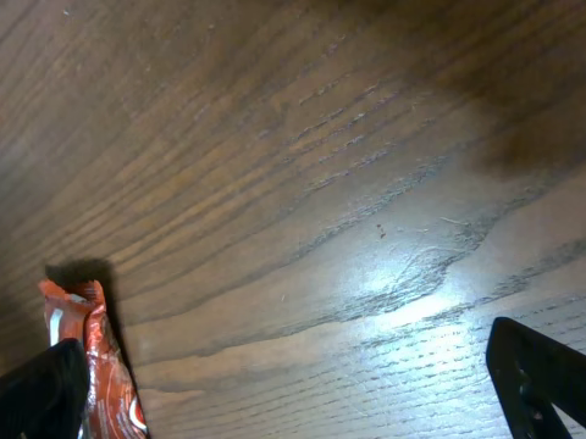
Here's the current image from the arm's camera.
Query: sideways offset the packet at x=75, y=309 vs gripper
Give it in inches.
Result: left: 4 inches
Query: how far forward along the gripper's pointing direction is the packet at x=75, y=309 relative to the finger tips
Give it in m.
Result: ~0.10 meters
